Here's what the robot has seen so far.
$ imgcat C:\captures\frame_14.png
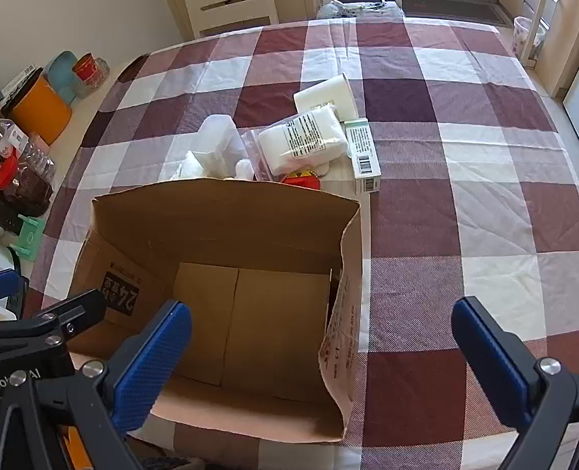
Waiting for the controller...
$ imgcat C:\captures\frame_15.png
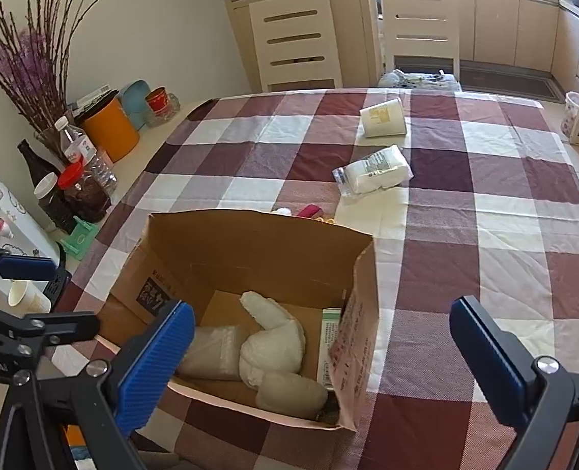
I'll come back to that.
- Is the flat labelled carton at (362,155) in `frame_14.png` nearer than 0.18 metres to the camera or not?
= No.
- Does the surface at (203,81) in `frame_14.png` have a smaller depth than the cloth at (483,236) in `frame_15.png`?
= No.
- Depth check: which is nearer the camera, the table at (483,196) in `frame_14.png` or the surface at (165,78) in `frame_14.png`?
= table at (483,196) in `frame_14.png`
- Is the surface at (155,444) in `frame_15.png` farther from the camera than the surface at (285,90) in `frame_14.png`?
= No.
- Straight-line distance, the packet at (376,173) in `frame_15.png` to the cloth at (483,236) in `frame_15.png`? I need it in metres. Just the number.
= 0.190
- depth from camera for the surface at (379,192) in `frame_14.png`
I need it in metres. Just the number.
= 0.385
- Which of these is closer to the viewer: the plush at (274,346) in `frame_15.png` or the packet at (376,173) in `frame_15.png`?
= plush
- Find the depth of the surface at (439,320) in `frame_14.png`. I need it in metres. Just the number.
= 0.319
